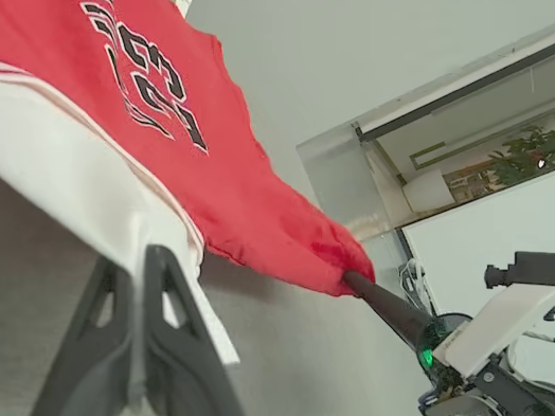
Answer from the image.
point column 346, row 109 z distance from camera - 128.5 centimetres
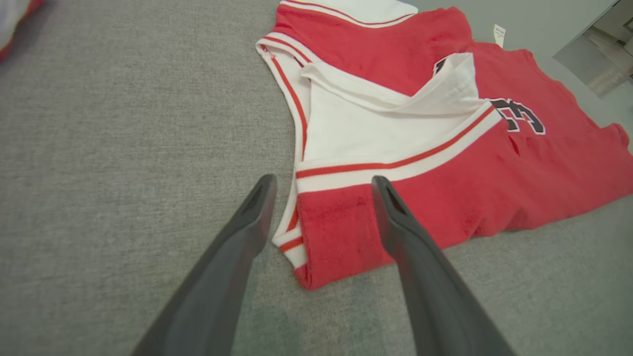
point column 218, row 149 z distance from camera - 12.7 centimetres
